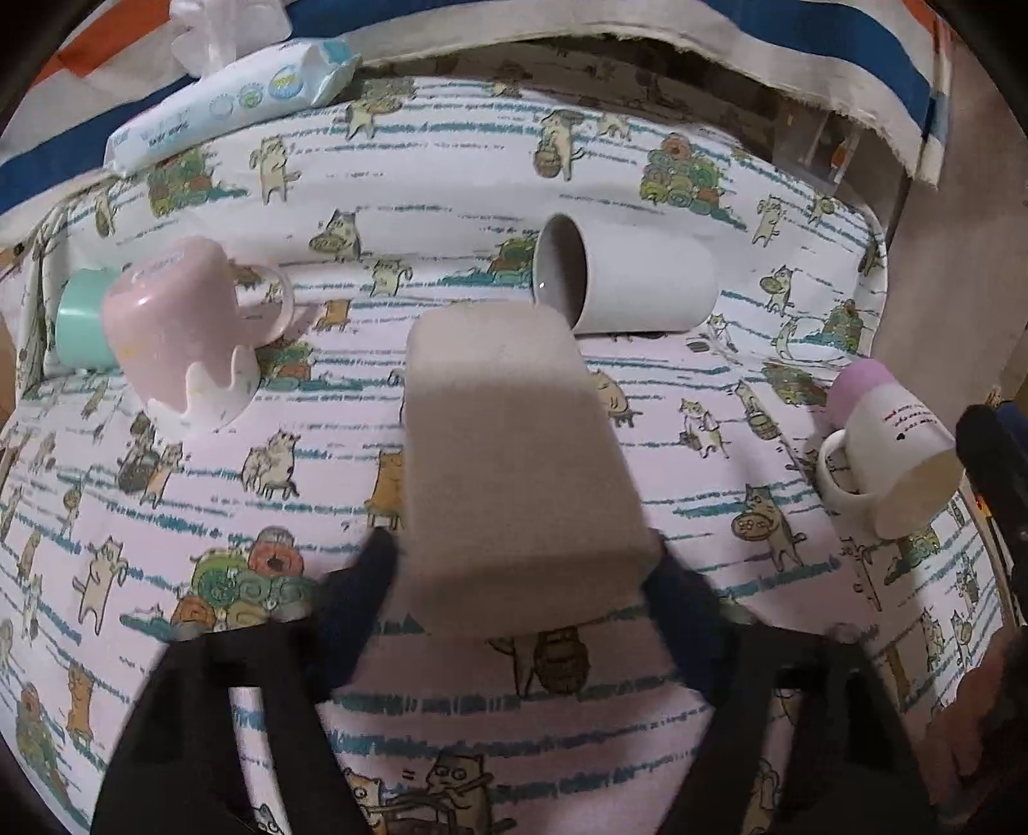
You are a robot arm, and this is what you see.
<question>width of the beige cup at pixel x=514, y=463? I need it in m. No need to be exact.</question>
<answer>0.06</answer>
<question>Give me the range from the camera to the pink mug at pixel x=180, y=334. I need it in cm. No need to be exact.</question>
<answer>13</answer>
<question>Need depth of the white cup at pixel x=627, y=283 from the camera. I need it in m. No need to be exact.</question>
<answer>0.21</answer>
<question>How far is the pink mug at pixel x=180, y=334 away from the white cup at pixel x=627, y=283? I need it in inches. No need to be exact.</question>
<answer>9</answer>
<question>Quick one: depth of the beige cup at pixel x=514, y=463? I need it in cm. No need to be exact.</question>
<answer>10</answer>
